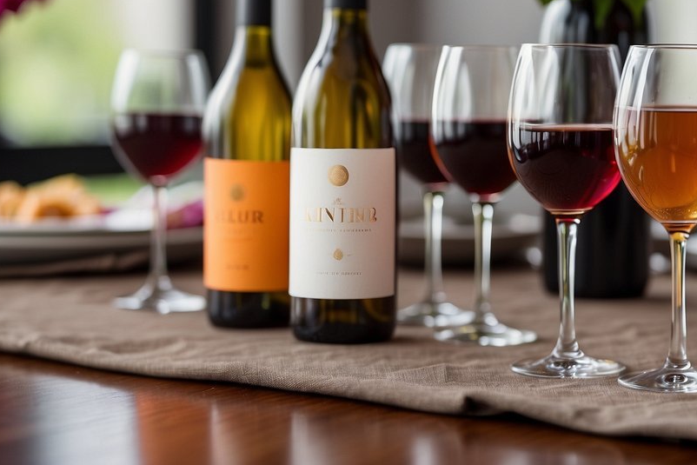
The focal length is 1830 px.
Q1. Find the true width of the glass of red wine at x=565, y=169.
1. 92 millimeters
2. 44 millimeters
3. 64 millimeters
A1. 3

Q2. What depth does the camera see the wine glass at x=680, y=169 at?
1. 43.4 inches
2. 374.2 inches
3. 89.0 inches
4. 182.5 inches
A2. 1

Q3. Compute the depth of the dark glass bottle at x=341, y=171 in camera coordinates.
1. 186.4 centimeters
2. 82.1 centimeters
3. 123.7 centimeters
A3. 3

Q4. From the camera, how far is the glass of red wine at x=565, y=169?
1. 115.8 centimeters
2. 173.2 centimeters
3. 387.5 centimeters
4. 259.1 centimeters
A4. 1

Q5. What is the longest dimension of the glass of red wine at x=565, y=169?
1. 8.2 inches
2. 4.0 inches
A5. 1

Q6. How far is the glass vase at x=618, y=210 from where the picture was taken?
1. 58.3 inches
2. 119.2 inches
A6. 1

